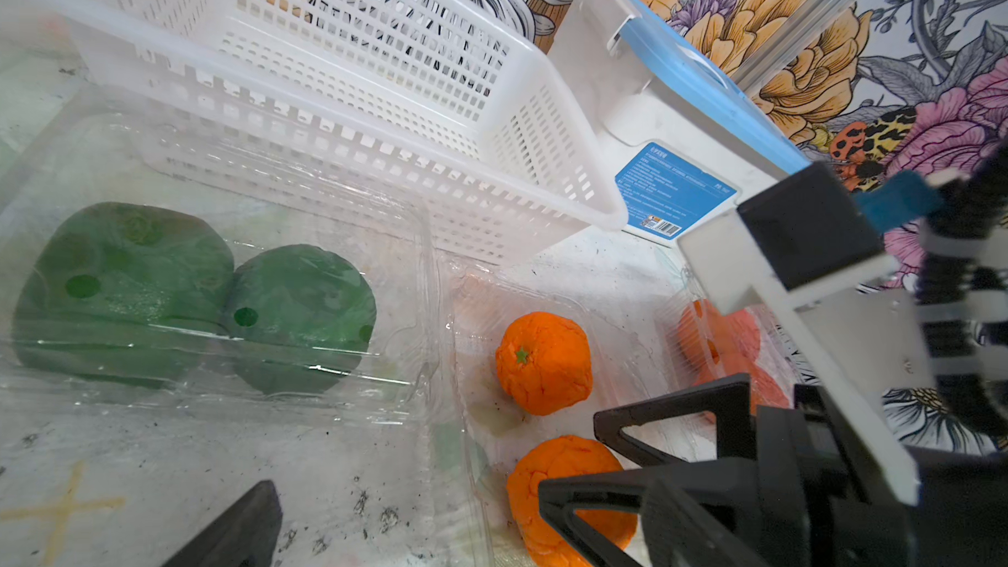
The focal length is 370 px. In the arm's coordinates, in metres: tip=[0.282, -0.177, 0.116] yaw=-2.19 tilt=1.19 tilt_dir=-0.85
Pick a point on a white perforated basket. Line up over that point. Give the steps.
White perforated basket: at (358, 70)
Where the gripper would land: (352, 547)
Error right in the picture ≈ -0.064 m
Error up in the picture ≈ 0.379 m
Picture right, in the arm's axes = (cos(yaw), sin(yaw)) = (cos(-2.19), sin(-2.19)) = (-0.580, -0.814)
Picture up, in the arm's axes = (-sin(yaw), cos(yaw)) = (0.814, -0.580)
Move = error right · picture right + error up · picture up = -0.064 · (-0.580, -0.814) + 0.379 · (0.814, -0.580) = (0.346, -0.168) m
New position = tip + move = (0.282, -0.177) + (0.346, -0.168) = (0.628, -0.345) m
Length of the move = √(0.346² + (-0.168)²) = 0.385 m
Lined up before moving (within 0.02 m)? 0.385 ≥ 0.02, so no
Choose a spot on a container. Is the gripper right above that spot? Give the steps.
Container: at (145, 159)
Where the gripper would land: (352, 547)
Error right in the picture ≈ -0.154 m
Error up in the picture ≈ 0.173 m
Picture right, in the arm's axes = (cos(yaw), sin(yaw)) = (cos(-2.19), sin(-2.19)) = (-0.580, -0.814)
Picture up, in the arm's axes = (-sin(yaw), cos(yaw)) = (0.814, -0.580)
Move = error right · picture right + error up · picture up = -0.154 · (-0.580, -0.814) + 0.173 · (0.814, -0.580) = (0.230, 0.025) m
New position = tip + move = (0.282, -0.177) + (0.230, 0.025) = (0.512, -0.152) m
Length of the move = √(0.230² + 0.025²) = 0.231 m
Lined up (within 0.02 m)? 0.231 ≥ 0.02, so no
